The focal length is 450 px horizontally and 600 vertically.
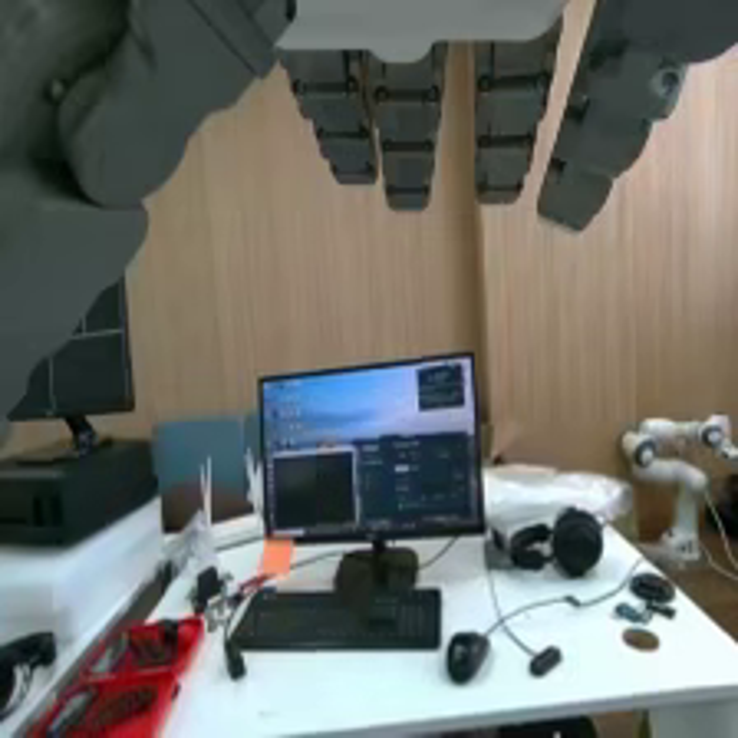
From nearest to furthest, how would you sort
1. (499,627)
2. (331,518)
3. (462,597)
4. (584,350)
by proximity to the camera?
(499,627) < (462,597) < (331,518) < (584,350)

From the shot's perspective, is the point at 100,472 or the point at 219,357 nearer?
the point at 100,472

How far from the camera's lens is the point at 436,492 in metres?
1.058

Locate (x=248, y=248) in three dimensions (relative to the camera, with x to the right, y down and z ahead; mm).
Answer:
(-769, -550, 2772)

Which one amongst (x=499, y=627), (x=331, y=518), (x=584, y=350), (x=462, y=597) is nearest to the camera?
(x=499, y=627)

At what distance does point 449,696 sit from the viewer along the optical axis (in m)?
0.751

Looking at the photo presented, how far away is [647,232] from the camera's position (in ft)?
8.463

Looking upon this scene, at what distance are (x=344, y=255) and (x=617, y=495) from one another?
1.950m

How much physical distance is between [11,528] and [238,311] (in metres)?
1.807

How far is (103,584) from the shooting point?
3.593ft

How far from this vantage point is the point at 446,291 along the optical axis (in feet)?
9.067

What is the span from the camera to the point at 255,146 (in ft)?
8.967

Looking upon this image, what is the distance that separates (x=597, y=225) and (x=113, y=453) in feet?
8.216

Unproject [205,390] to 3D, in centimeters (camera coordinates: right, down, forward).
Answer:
(-104.8, 10.8, 281.3)

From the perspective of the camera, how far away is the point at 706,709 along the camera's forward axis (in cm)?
72.5

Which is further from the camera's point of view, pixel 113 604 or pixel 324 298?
pixel 324 298

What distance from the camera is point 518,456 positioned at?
8.521ft

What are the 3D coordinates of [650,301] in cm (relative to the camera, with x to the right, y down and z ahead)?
(160.8, -28.9, 260.4)

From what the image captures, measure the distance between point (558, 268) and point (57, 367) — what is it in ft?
7.726

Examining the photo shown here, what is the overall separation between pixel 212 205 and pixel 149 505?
1.835 m

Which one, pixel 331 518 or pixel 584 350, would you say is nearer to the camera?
pixel 331 518

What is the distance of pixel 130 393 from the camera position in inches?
45.76

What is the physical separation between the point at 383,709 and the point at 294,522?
447mm
